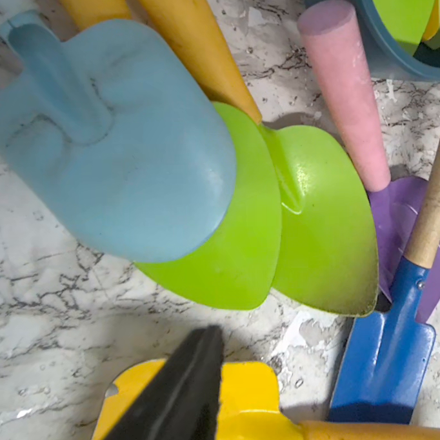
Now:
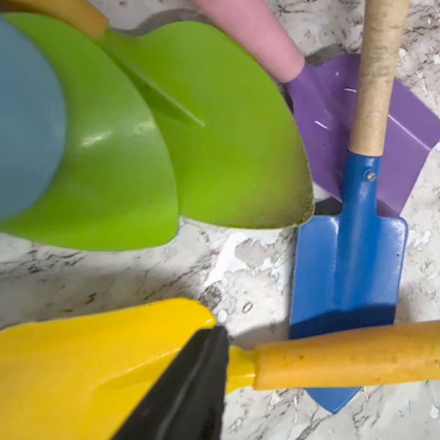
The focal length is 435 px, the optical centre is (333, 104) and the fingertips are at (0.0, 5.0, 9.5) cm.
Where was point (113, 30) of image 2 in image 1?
[262, 123]
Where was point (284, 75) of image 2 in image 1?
[374, 186]
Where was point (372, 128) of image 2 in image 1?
[429, 243]
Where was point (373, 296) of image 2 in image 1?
[397, 395]
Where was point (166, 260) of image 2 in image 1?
[248, 324]
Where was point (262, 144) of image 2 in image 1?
[344, 238]
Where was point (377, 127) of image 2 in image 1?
[433, 243]
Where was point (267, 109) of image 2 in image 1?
[356, 211]
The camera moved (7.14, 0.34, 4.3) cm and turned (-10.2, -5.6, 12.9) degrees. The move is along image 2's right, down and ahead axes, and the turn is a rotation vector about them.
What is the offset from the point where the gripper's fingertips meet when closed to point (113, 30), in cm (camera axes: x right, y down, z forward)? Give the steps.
Same point in image 1: (262, 123)
Lens distortion: small
Corrected for the turn = (262, 123) rotated by (10.2, 5.6, -12.9) degrees = (302, 57)
Parallax in x = 302 − 113 = 189 px
Pixels from centre = 302 − 333 = -31 px
Depth = (focal length × move right − pixels from centre × move ahead) ÷ parallax = (435 × 7.14 − (-31) × 4.3) ÷ 189 = (3105.9 − (-133.3)) ÷ 189 = 3239.2 ÷ 189 = 17.1 cm
Right of the camera ≈ -8.7 cm
Down from the camera ≈ -2.7 cm
From the fingertips = (right, down, depth) − fingertips = (-8.7, -2.7, 17.1) − (0.0, 5.0, 9.5) = (-8.7, -7.7, 7.6) cm
Between the fingers? no
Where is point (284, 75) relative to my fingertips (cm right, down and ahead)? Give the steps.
Same point in image 1: (374, 186)
Lens distortion: small
Corrected for the turn = (374, 186) rotated by (10.2, 5.6, -12.9) degrees = (425, 93)
Parallax in x = 425 − 284 = 141 px
Pixels from centre = 425 − 333 = 92 px
Depth = (focal length × move right − pixels from centre × move ahead) ÷ parallax = (435 × 7.14 − 92 × 4.3) ÷ 141 = (3105.9 − 395.6) ÷ 141 = 2710.3 ÷ 141 = 19.2 cm
Right of the camera = (x − centre x) × depth ÷ focal length = (284 − 333) × 19.2 ÷ 435 = -2.2 cm
Down from the camera = (y − centre y) × depth ÷ focal length = (75 − 104) × 19.2 ÷ 435 = -1.3 cm
From the fingertips = (right, down, depth) − fingertips = (-2.2, -1.3, 19.2) − (0.0, 5.0, 9.5) = (-2.2, -6.3, 9.7) cm
Between the fingers? no
